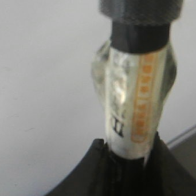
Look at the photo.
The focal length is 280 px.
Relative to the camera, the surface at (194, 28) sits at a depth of 10.0 in.
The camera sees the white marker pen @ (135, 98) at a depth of 3.2 in.
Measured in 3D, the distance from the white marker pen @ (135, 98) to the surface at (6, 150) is 9.0 in.
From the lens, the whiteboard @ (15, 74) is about 9.2 in away.
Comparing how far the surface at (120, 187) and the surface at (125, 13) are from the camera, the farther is the surface at (120, 187).
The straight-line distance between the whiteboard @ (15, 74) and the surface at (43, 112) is 1.9 in.
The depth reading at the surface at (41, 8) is 8.0 in.
